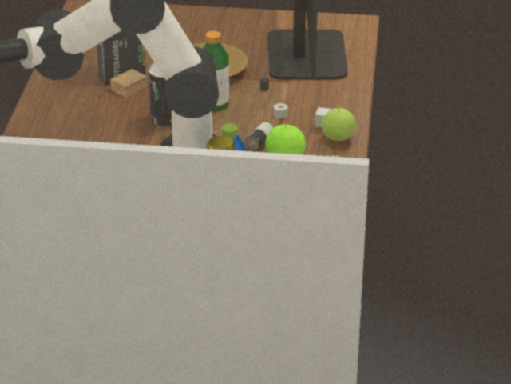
Q: Does the monitor located at <296, 50> or point <299, 333> sit farther from the camera?
A: the monitor located at <296, 50>
Q: 20 ft — is point <163, 34> closer than that to the camera? (Y/N)
A: Y
Q: is the block located at <128, 83> further away than 15 ft from cam
(Y/N)
A: N
Q: From where this photo was taken, how far away is the gear located at <280, 110>?
A: 10.2 ft
